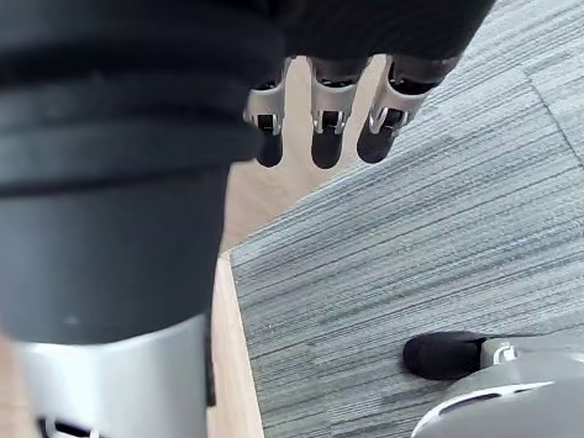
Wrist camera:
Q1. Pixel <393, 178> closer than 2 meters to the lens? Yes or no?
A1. yes

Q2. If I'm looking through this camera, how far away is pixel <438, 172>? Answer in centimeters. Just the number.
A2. 65.7

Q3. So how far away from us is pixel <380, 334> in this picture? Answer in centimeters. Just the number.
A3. 61.2

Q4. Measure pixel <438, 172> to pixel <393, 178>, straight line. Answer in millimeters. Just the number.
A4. 76

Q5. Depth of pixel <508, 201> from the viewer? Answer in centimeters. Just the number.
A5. 59.9

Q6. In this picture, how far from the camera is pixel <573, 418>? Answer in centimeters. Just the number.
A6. 15.4

